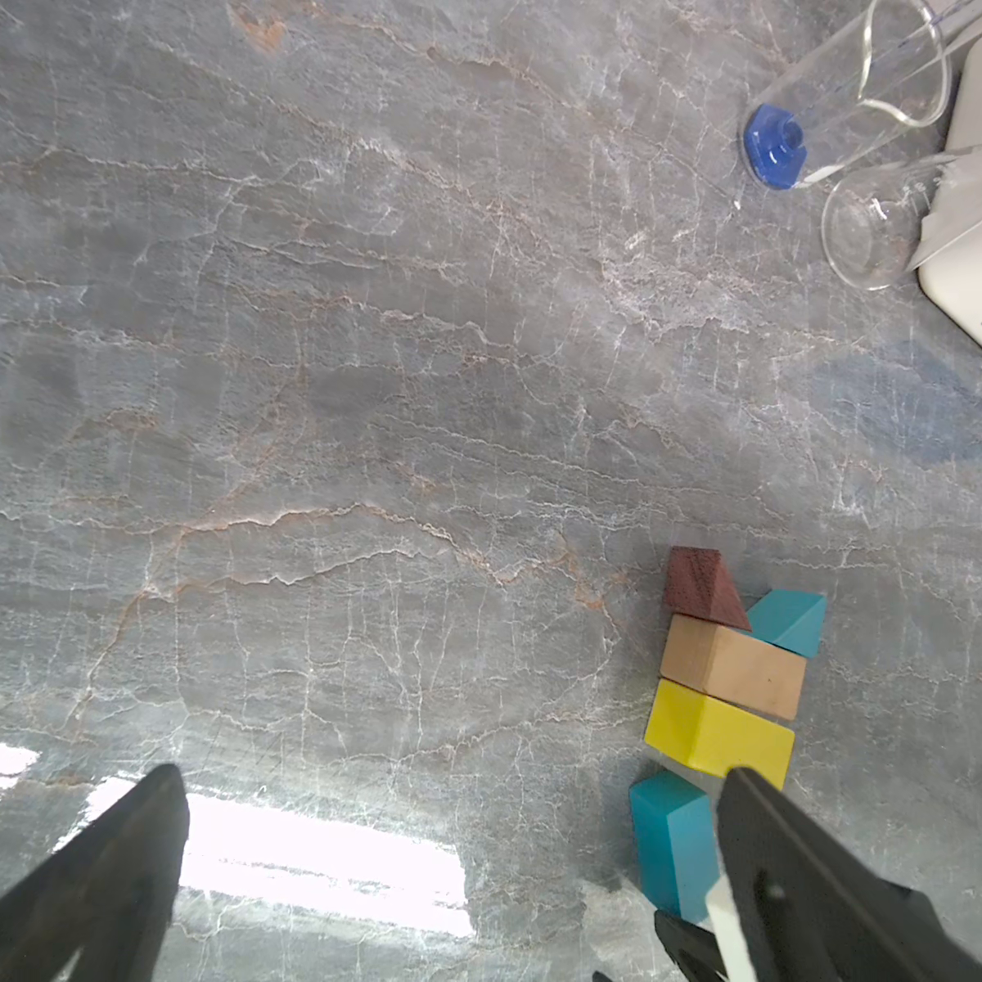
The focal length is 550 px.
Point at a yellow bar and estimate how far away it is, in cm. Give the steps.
Location: (713, 741)
Opposite edges: (651, 714), (788, 766)
Apparent size = √((788 − 651)² + (766 − 714)²) = 147 px
Real size ≈ 6.5 cm
Distance from the camera = focal length × real size ÷ apparent size = 550 × 6.5 ÷ 147 = 24.3 cm
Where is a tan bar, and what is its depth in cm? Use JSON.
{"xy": [736, 668], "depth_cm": 24.6}
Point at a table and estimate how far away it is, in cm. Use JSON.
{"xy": [242, 340], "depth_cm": 20.2}
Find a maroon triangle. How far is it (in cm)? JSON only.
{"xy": [699, 586], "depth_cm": 25.0}
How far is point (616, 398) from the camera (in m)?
0.263
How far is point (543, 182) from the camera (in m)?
0.251
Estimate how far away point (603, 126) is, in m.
0.264
